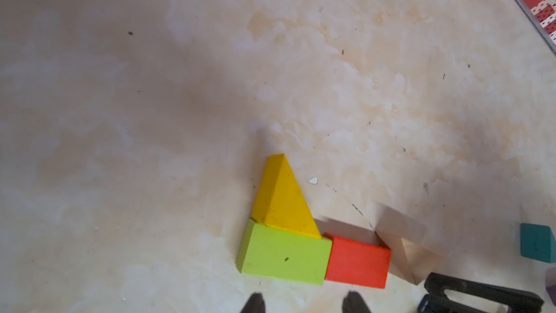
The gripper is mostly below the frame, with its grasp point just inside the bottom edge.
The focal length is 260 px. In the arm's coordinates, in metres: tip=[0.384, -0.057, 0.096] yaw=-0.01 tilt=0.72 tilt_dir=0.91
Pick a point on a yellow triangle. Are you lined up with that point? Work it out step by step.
Yellow triangle: pixel (284, 198)
Going straight down, the gripper lands at: (249, 261)
Offset right in the image ≈ 0.016 m
Offset up in the image ≈ 0.035 m
Image right, in the arm's axes = (cos(yaw), sin(yaw)) = (cos(-0.01), sin(-0.01)) = (1.000, -0.010)
Image up, in the arm's axes = (-sin(yaw), cos(yaw)) = (0.010, 1.000)
Move = offset right · image right + offset up · image up = 0.016 · (1.000, -0.010) + 0.035 · (0.010, 1.000) = (0.016, 0.035) m
New position = tip + move = (0.384, -0.057) + (0.016, 0.035) = (0.400, -0.022) m
Length of the move = √(0.016² + 0.035²) = 0.038 m
Lined up (within 0.02 m)? 0.038 ≥ 0.02, so no
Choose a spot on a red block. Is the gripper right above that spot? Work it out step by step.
Red block: pixel (358, 263)
Going straight down, the gripper lands at: (249, 261)
Offset right in the image ≈ 0.083 m
Offset up in the image ≈ -0.012 m
Image right, in the arm's axes = (cos(yaw), sin(yaw)) = (cos(-0.01), sin(-0.01)) = (1.000, -0.010)
Image up, in the arm's axes = (-sin(yaw), cos(yaw)) = (0.010, 1.000)
Move = offset right · image right + offset up · image up = 0.083 · (1.000, -0.010) + (-0.012) · (0.010, 1.000) = (0.083, -0.013) m
New position = tip + move = (0.384, -0.057) + (0.083, -0.013) = (0.467, -0.070) m
Length of the move = √(0.083² + (-0.013)²) = 0.084 m
Lined up (within 0.02 m)? 0.084 ≥ 0.02, so no
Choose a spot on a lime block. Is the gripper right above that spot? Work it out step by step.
Lime block: pixel (284, 259)
Going straight down, the gripper lands at: (249, 261)
Offset right in the image ≈ 0.023 m
Offset up in the image ≈ -0.002 m
Image right, in the arm's axes = (cos(yaw), sin(yaw)) = (cos(-0.01), sin(-0.01)) = (1.000, -0.010)
Image up, in the arm's axes = (-sin(yaw), cos(yaw)) = (0.010, 1.000)
Move = offset right · image right + offset up · image up = 0.023 · (1.000, -0.010) + (-0.002) · (0.010, 1.000) = (0.023, -0.002) m
New position = tip + move = (0.384, -0.057) + (0.023, -0.002) = (0.407, -0.059) m
Length of the move = √(0.023² + (-0.002)²) = 0.023 m
Lined up (within 0.02 m)? 0.023 ≥ 0.02, so no
